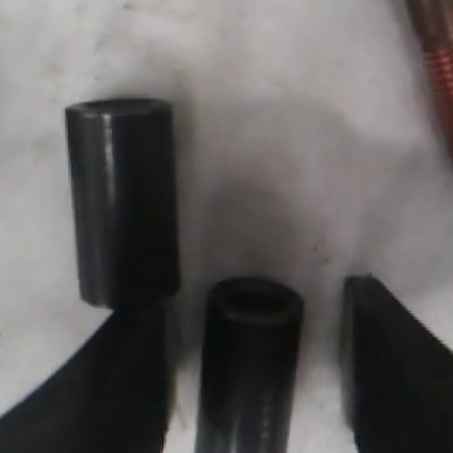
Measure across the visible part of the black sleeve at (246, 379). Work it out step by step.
Actual size ≈ 1.7 cm
Edge pixels: (200, 375), (293, 383)
Size in pixels = √((293 - 200)² + (383 - 375)²) = 93 px
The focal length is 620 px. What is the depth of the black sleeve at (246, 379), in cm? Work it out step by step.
Depth = focal length × actual size / size in pixels = 620 × 1.7 / 93 = 11.3 cm
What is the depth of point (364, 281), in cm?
11.4
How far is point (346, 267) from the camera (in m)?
0.125
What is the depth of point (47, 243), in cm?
12.2
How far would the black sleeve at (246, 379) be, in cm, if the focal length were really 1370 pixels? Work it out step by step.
Depth = focal length × actual size / size in pixels = 1370 × 1.7 / 93 = 25.0 cm
